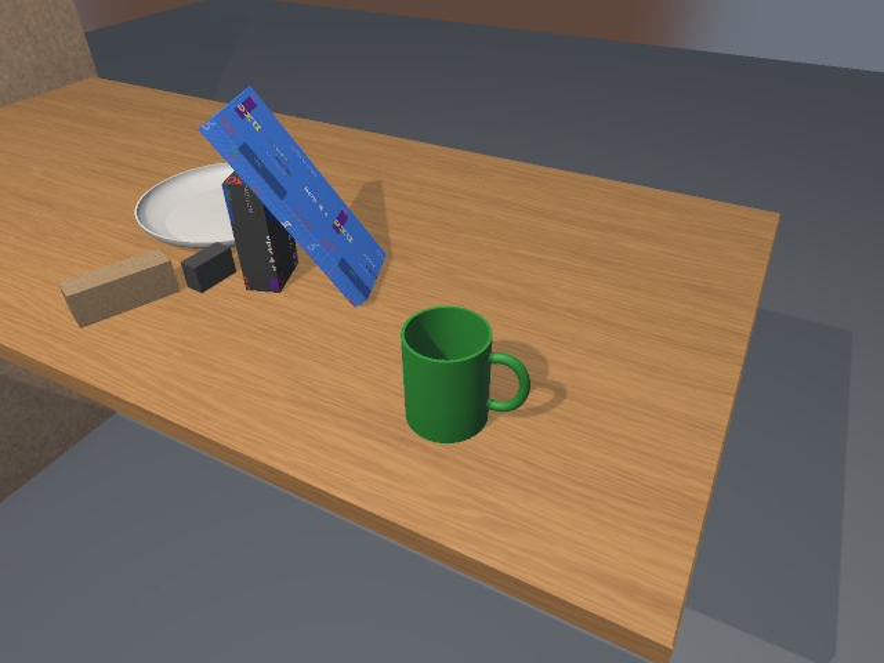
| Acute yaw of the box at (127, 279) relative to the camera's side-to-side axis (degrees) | 39 |
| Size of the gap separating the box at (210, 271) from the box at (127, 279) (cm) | 1 |
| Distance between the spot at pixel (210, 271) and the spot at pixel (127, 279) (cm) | 9 |
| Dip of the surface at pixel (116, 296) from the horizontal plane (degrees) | 90 |
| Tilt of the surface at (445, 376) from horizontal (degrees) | 90 |
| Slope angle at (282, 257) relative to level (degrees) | 90 |
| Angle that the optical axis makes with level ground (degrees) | 38 |
